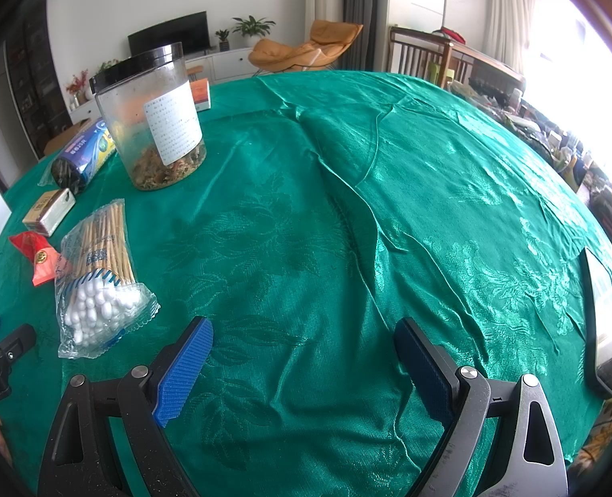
### Range to point (x=274, y=456)?
7.6cm

### nearer the camera? point (x=204, y=451) or point (x=120, y=248)
Point (x=204, y=451)

### What's the depth of point (x=364, y=87) in this frame?
37.3cm

### Is point (x=393, y=397) in excess of 20cm from the lens? True or false?
False

### Which one's nearer, point (x=459, y=144) or point (x=331, y=165)?
Point (x=331, y=165)

### need distance point (x=364, y=87) to point (x=204, y=451)
50.8cm

